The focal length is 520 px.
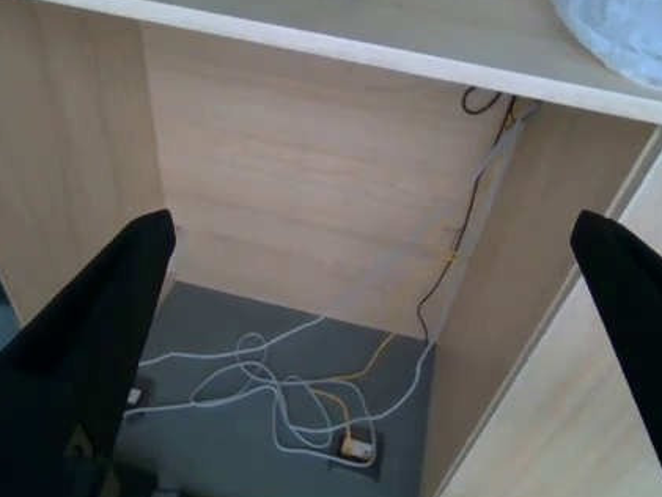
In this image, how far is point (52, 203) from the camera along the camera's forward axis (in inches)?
34.30

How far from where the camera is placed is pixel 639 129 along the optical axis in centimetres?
47.1

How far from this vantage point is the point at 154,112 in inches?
41.98

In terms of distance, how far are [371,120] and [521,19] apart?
478 mm

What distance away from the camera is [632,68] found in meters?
0.416

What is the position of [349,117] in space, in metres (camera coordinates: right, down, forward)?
(0.037, -0.248, 0.981)

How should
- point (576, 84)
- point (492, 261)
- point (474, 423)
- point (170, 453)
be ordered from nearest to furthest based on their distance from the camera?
point (576, 84)
point (474, 423)
point (492, 261)
point (170, 453)

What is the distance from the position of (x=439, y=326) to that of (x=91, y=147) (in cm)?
86.0

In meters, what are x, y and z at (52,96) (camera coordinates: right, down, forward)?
(-0.422, -0.231, 0.794)

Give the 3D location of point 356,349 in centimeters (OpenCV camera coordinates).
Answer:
(6.5, 25.3, 130.8)

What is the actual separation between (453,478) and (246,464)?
18.46 inches

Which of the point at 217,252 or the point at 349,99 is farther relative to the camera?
the point at 217,252

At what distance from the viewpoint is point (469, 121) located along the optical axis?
93.2 cm

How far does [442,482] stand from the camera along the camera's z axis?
0.915 m

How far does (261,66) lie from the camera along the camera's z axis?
954 millimetres

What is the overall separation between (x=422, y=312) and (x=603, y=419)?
614mm

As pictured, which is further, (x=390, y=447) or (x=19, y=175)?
(x=390, y=447)

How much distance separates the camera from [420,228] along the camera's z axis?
3.660ft

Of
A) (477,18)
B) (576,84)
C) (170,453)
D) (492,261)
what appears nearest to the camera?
(576,84)

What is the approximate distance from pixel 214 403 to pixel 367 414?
0.354 m

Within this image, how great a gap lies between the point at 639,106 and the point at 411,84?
1.814 feet

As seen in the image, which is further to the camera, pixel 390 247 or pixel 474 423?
pixel 390 247

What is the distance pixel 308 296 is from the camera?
1.342m
